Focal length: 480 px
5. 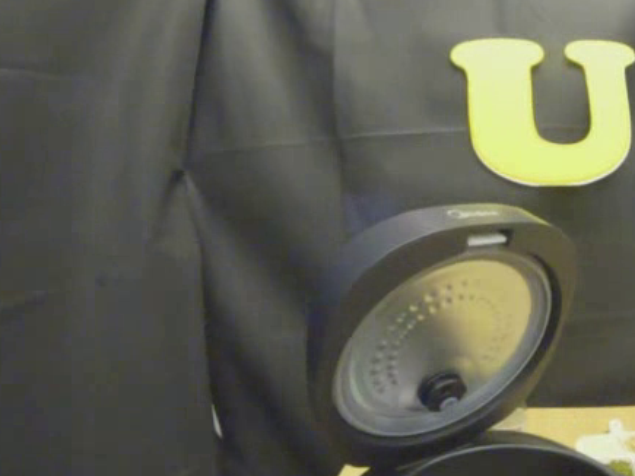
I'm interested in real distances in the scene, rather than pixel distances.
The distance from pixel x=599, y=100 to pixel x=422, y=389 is 0.707 meters.
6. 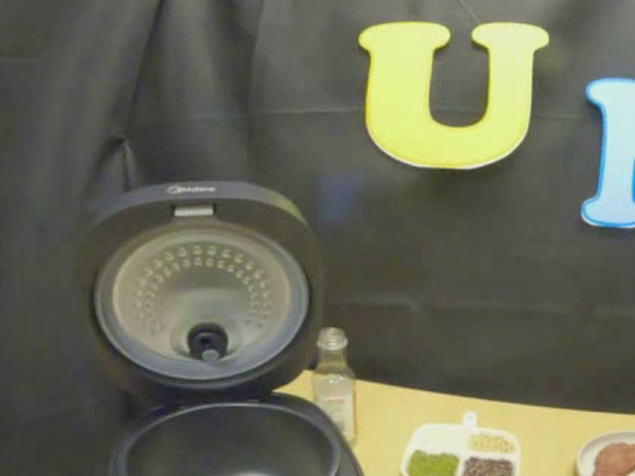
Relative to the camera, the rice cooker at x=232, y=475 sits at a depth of 0.478 meters.
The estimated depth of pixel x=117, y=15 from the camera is 0.932 meters.
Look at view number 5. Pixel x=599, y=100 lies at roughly 0.727 meters from the camera.
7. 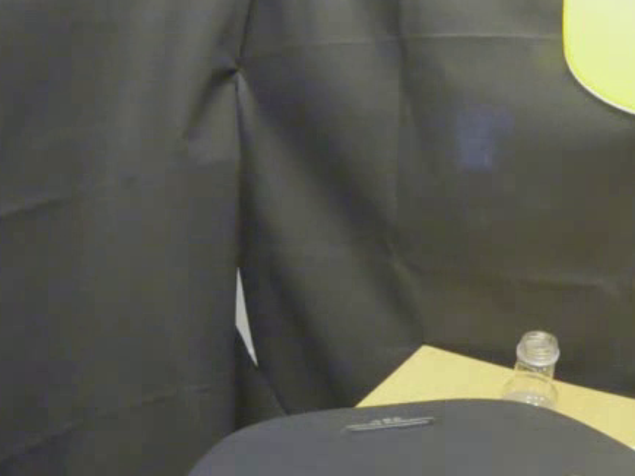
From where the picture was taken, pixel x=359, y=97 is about 0.742 meters away.
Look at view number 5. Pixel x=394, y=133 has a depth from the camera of 0.858 meters.
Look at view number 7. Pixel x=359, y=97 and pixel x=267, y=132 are 0.191 meters apart.
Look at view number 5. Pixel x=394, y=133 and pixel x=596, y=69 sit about 0.420 meters from each other.
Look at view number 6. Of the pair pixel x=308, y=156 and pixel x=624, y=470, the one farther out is pixel x=308, y=156.
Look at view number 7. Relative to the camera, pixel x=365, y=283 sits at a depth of 0.809 meters.
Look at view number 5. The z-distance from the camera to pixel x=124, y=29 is 0.801 meters.
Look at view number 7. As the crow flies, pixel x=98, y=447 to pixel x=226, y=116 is 0.709 meters.
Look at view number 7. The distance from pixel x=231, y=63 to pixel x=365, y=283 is 0.530 meters.
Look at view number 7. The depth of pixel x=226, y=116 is 0.821 meters.
